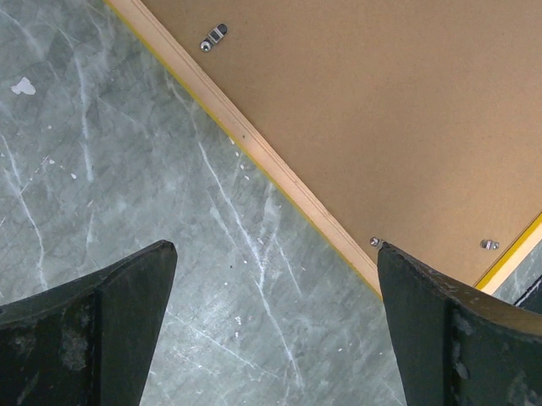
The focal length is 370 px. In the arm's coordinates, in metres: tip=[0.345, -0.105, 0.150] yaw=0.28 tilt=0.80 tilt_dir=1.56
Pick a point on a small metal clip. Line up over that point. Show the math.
Small metal clip: at (219, 31)
Spot straight below the gripper: (230, 205)
Error right in the image ~ -0.009 m
Error up in the image ~ 0.122 m
Image right, in the arm's axes = (cos(yaw), sin(yaw)) = (cos(0.28), sin(0.28)) = (0.961, 0.276)
Image up, in the arm's axes = (-sin(yaw), cos(yaw)) = (-0.276, 0.961)
Move = error right * image right + error up * image up = -0.009 * (0.961, 0.276) + 0.122 * (-0.276, 0.961) = (-0.042, 0.115) m
Target = tip + move = (0.345, -0.105) + (-0.042, 0.115) = (0.303, 0.010) m
Length of the move = sqrt((-0.042)**2 + 0.115**2) = 0.122 m
Lined up before the move (within 0.02 m)? 0.122 >= 0.02, so no
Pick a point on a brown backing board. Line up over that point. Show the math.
Brown backing board: at (423, 106)
Spot straight below the gripper: (230, 205)
Error right in the image ~ 0.162 m
Error up in the image ~ 0.081 m
Image right, in the arm's axes = (cos(yaw), sin(yaw)) = (cos(0.28), sin(0.28)) = (0.961, 0.276)
Image up, in the arm's axes = (-sin(yaw), cos(yaw)) = (-0.276, 0.961)
Move = error right * image right + error up * image up = 0.162 * (0.961, 0.276) + 0.081 * (-0.276, 0.961) = (0.133, 0.123) m
Target = tip + move = (0.345, -0.105) + (0.133, 0.123) = (0.478, 0.018) m
Length of the move = sqrt(0.133**2 + 0.123**2) = 0.181 m
Lined up before the move (within 0.02 m)? 0.181 >= 0.02, so no
